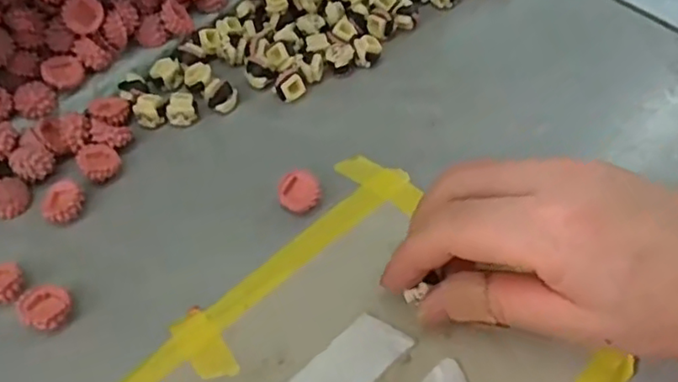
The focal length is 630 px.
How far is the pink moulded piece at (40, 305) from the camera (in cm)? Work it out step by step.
Endpoints: (16, 304), (72, 304)
Real span: about 2.4 cm
Apparent span = 72 - 16 = 56 px
Distance from the camera = focal length * real span / apparent span = 630 * 2.4 / 56 = 27.0 cm
